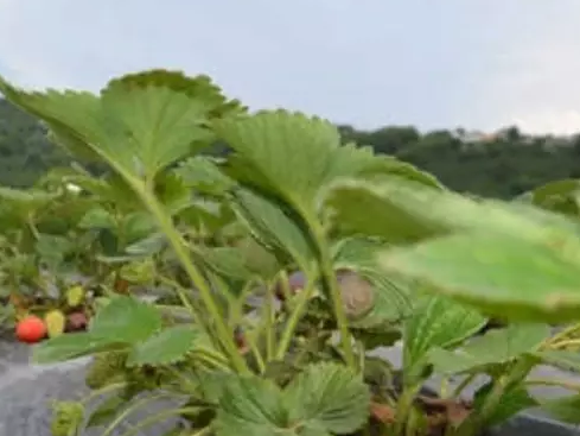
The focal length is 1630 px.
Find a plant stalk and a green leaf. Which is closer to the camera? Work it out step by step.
Plant stalk: at (187, 267), depth: about 58.4 cm
Green leaf: at (505, 277), depth: about 29.3 cm
Depths: 29.3 < 58.4
Closer to the camera: green leaf
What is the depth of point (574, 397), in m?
0.57
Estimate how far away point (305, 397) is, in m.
0.55
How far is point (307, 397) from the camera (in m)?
0.55
